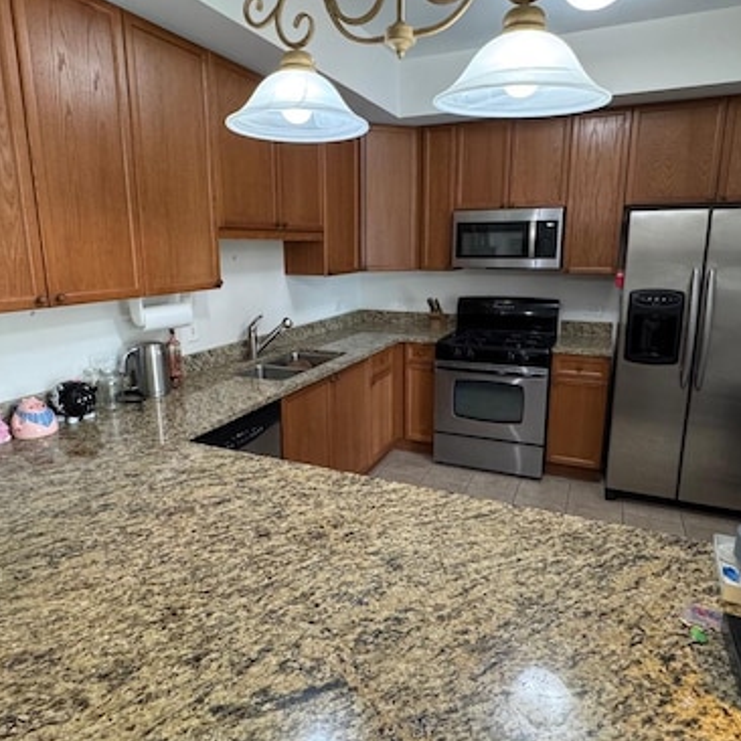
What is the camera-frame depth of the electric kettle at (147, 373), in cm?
228.9
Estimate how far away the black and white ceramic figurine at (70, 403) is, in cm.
197.3
